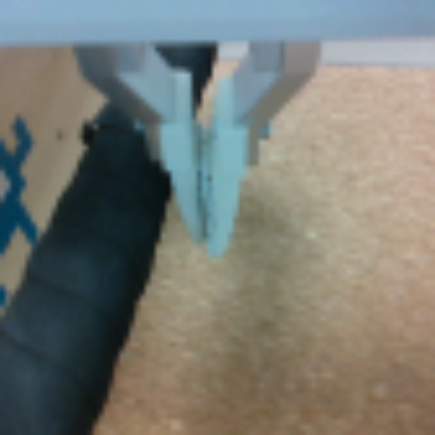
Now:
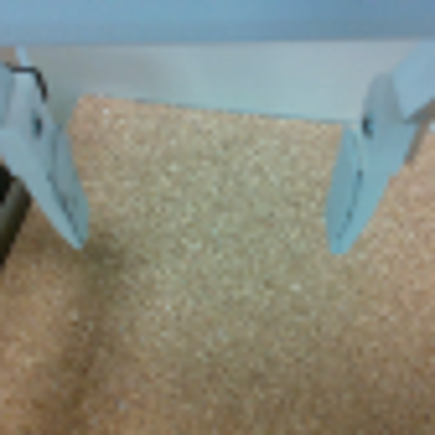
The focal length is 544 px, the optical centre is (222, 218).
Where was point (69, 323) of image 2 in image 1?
hidden
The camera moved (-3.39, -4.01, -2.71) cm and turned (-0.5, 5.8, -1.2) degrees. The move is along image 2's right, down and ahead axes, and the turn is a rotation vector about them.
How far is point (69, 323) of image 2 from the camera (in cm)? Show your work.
Same point in image 1: hidden, so can't triangulate
Depth ≈ 34.9 cm
